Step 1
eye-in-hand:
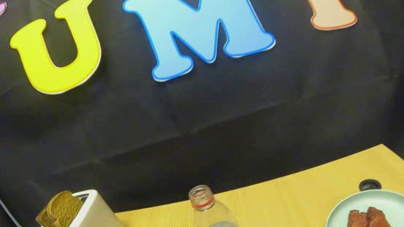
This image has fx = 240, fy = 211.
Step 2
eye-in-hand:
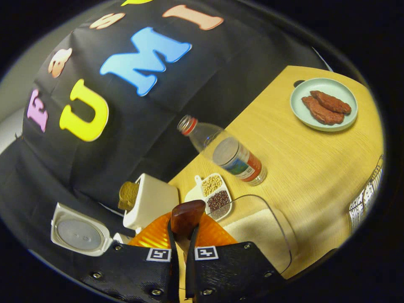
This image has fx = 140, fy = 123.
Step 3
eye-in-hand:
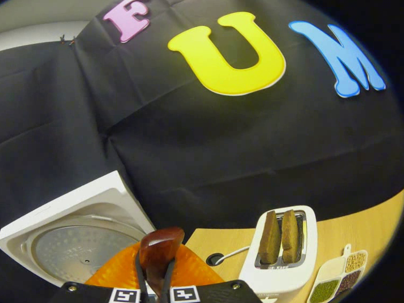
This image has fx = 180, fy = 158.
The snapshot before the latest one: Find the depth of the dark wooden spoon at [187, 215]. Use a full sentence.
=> From the lens, the dark wooden spoon at [187, 215] is about 8.9cm away.
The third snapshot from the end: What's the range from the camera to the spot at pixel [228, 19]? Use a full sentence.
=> From the look of it, the spot at pixel [228, 19] is 59.4cm from the camera.
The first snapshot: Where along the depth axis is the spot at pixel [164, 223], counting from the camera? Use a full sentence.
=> The camera is separated from the spot at pixel [164, 223] by 53.0cm.
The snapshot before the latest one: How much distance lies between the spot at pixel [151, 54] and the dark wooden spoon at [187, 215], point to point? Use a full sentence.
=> As the crow flies, the spot at pixel [151, 54] to the dark wooden spoon at [187, 215] is 63.4cm.
